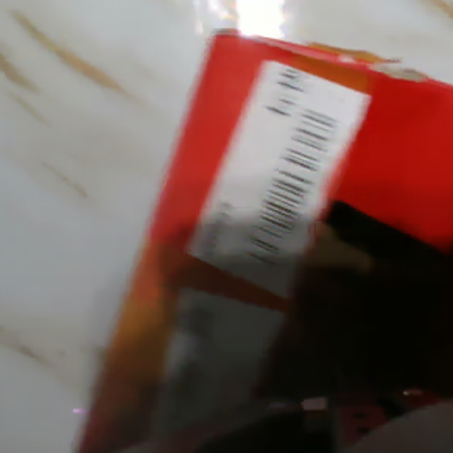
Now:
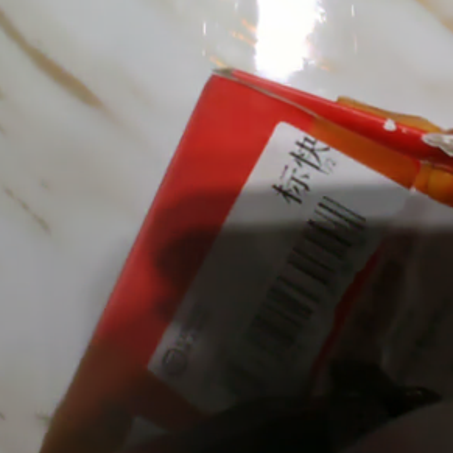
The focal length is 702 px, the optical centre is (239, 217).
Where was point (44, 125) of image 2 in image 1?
[73, 108]
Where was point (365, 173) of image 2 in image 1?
[333, 89]
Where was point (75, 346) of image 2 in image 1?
[120, 291]
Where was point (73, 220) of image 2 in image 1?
[106, 185]
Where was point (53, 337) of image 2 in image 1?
[101, 285]
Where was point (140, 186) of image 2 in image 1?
[158, 149]
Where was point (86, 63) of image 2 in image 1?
[101, 52]
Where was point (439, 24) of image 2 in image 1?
out of view
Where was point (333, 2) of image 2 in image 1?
out of view
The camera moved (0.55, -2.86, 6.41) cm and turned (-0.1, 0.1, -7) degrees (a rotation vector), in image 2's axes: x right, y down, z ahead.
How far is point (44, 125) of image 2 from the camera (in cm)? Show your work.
In image 1: (73, 108)
Lens distortion: small
Without the rotation = (73, 108) rotated by (0.1, -0.1, 7) degrees = (86, 87)
Disparity in x = 86 - 44 = 42 px
Pixels from centre = 86 - 239 = -153 px
Depth = (focal length · move right - pixels from centre · move ahead) / disparity = (702 · 0.55 - (-153) · 6.41) / 42 = (386.1 - (-980.73)) / 42 = 1366.83 / 42 = 32.5 cm
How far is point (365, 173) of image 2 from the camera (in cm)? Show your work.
In image 1: (333, 89)
Lens distortion: small
Without the rotation = (333, 89) rotated by (0.1, -0.1, 7) degrees = (347, 100)
Disparity in y = 100 - 173 = -73 px
Pixels from centre = 100 - 217 = -117 px
Depth = (focal length · move down - pixels from centre · move ahead) / disparity = (702 · (-2.86) - (-117) · 6.41) / (-73) = (-2007.72 - (-749.97)) / (-73) = -1257.75 / (-73) = 17.2 cm
